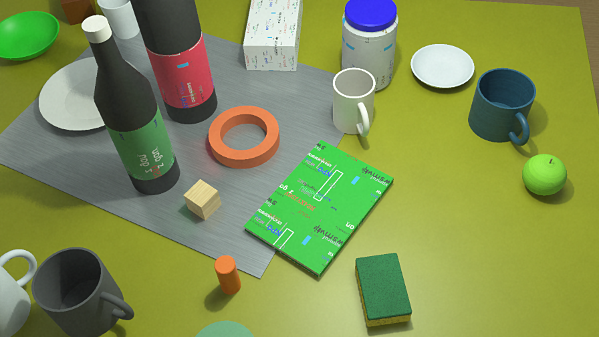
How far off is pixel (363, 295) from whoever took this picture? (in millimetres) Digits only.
772
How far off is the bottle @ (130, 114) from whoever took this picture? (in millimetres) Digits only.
770
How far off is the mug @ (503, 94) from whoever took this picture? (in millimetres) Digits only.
975
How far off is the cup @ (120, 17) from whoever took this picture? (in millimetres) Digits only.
1087
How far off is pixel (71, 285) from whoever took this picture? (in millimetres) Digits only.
817
